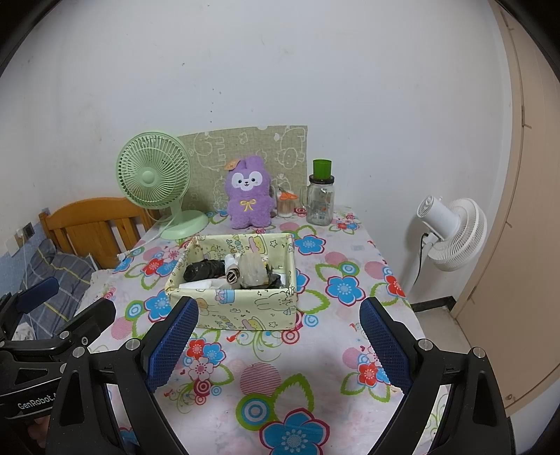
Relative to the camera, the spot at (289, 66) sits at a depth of 50.0 centimetres.
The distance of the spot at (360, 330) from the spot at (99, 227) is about 106.2 centimetres.
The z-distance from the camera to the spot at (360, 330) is 32.1 centimetres.
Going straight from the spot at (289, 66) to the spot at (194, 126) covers 35.9 centimetres.
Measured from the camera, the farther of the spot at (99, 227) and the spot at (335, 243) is the spot at (99, 227).
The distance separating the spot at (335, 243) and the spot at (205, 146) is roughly 50.5 centimetres.
